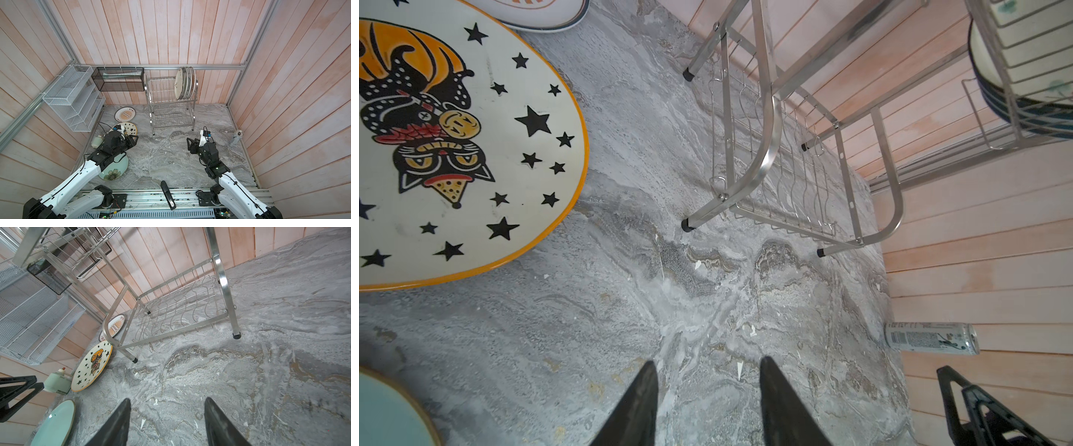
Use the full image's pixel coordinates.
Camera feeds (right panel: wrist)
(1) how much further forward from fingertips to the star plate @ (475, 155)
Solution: 14.4 cm
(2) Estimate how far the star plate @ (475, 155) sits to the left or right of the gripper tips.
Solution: left: 18.4 cm
